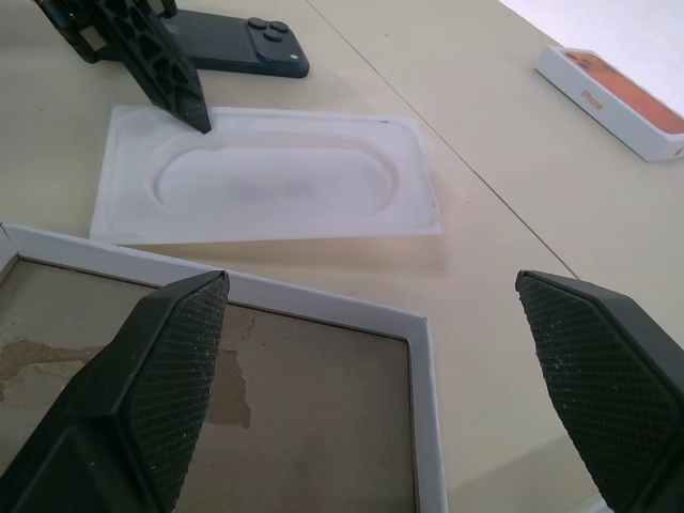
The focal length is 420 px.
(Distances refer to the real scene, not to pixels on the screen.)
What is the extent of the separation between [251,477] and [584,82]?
1.647ft

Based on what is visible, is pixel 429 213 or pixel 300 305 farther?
pixel 429 213

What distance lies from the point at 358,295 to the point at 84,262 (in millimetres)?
125

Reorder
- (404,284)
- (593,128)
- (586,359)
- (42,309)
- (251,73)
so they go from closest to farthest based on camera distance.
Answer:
(586,359) → (42,309) → (404,284) → (251,73) → (593,128)

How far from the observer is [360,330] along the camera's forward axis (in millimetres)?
200

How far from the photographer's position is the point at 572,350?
0.257ft

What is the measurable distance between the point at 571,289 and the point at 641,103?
49.3 cm

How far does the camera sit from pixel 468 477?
17.2 cm

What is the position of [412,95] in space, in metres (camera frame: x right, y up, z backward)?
(0.067, 0.142, -0.371)

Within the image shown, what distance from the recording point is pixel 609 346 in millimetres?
67

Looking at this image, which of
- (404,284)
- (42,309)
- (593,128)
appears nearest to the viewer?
(42,309)

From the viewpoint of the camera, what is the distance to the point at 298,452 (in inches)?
6.23

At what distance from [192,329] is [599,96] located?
510 millimetres

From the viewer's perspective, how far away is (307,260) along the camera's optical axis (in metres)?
0.221

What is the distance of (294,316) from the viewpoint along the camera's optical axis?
0.194 m

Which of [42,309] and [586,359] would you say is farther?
[42,309]

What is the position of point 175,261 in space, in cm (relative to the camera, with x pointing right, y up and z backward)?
(-6.7, -0.2, -17.4)

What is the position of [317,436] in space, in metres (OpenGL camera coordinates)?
(-0.007, -0.071, -0.164)

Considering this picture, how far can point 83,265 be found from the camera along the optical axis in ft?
0.580

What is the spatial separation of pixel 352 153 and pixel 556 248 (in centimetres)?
15.6

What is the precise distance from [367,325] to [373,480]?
2.56 inches

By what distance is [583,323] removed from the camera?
74 millimetres

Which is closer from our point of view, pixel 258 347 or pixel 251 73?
pixel 258 347
